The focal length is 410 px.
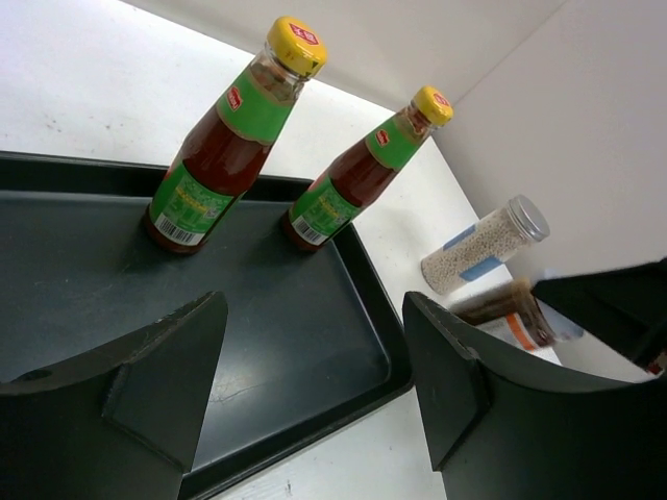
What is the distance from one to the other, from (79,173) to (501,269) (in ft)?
2.134

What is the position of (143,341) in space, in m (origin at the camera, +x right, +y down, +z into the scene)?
(-0.043, 0.020, 0.095)

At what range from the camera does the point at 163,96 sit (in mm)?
406

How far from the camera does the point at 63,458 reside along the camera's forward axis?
0.200ft

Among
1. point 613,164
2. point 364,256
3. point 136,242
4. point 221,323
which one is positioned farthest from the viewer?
point 613,164

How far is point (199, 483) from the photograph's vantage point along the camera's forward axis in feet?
0.794

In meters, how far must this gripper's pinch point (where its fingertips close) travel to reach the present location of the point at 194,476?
0.172

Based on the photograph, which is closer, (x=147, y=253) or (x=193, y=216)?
(x=193, y=216)

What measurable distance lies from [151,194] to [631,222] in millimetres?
702

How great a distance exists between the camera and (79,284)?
26.5 cm

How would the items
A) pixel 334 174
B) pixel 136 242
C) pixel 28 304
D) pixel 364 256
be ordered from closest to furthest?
pixel 28 304
pixel 136 242
pixel 334 174
pixel 364 256

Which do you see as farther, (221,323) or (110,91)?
(110,91)

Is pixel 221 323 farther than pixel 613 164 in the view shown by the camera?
No

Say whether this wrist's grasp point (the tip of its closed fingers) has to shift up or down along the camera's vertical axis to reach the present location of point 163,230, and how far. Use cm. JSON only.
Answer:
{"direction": "up", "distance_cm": 3.5}

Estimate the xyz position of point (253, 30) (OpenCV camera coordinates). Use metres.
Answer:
(-0.102, -0.319, 0.571)

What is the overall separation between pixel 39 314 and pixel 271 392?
0.163 m

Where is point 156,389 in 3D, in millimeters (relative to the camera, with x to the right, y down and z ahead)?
(-38, 30, 91)

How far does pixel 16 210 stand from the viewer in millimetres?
264

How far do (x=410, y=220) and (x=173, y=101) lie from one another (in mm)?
347

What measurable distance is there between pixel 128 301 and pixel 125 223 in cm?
6.6

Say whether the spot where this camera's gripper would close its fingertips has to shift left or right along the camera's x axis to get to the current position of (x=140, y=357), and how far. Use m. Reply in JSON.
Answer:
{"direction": "left", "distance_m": 0.034}

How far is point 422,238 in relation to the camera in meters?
0.587

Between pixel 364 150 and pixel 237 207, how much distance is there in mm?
134

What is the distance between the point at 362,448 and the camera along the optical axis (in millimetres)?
337

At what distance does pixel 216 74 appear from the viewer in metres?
0.482

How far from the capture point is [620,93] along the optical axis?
65.1cm

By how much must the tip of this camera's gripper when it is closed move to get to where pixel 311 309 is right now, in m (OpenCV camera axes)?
(-0.009, 0.034, 0.230)
